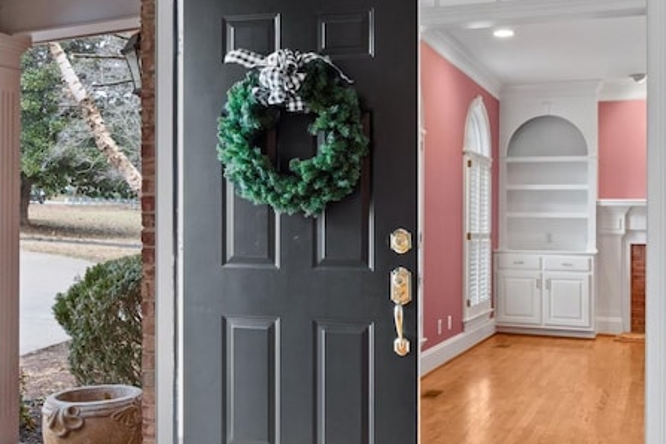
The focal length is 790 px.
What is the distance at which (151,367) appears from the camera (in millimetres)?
3236

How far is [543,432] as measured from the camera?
4495 mm

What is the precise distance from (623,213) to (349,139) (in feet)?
22.0

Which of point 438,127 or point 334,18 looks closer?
point 334,18

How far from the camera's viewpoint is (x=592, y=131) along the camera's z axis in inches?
343

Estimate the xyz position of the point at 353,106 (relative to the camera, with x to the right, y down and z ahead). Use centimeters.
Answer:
(8, -42, 288)

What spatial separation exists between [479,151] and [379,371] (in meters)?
5.86

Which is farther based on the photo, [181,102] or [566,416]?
[566,416]

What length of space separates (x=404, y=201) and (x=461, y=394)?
3.10 m

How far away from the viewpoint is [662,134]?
3.15 m

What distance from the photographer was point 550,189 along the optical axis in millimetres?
9118

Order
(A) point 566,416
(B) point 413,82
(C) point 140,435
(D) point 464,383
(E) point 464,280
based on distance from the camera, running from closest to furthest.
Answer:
(B) point 413,82 < (C) point 140,435 < (A) point 566,416 < (D) point 464,383 < (E) point 464,280

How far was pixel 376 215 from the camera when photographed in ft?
9.60

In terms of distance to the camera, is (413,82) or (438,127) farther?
(438,127)

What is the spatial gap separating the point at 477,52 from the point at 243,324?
4.97m

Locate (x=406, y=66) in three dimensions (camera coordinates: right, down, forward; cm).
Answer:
(27, -57, 289)

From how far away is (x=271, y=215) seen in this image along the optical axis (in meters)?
3.06

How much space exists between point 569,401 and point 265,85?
352 centimetres

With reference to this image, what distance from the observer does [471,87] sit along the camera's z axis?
7.84 meters

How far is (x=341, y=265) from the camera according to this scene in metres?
2.96

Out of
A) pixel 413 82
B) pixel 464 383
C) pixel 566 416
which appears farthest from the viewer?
pixel 464 383

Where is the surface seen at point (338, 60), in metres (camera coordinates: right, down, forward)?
(0.02, -0.61, 2.98)

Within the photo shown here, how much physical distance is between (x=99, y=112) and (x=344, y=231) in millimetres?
3027
